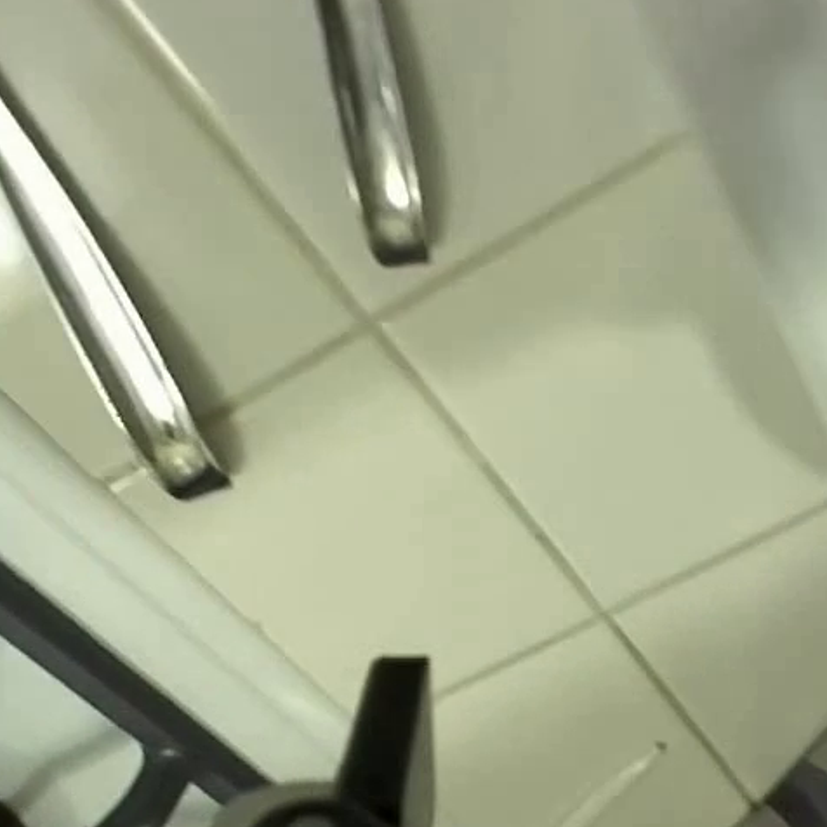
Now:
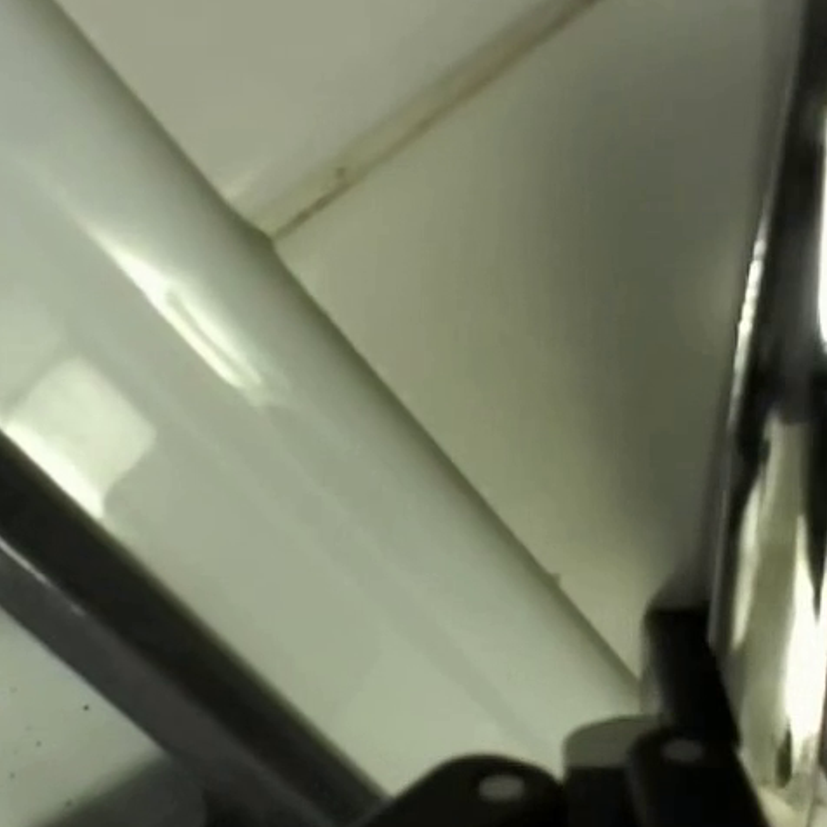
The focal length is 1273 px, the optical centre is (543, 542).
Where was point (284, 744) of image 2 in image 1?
out of view
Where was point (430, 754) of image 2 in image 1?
out of view
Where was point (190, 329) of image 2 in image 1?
out of view
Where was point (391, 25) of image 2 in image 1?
out of view
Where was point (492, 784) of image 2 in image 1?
on the gripper
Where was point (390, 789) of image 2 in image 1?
out of view
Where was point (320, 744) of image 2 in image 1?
out of view
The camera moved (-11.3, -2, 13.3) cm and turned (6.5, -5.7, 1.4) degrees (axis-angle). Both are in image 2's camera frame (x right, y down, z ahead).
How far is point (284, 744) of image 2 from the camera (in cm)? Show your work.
Match in image 1: out of view, so can't triangulate
Depth by eye ≈ 18.8 cm
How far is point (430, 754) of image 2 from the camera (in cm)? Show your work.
Match in image 1: out of view, so can't triangulate
Depth by eye ≈ 19.2 cm
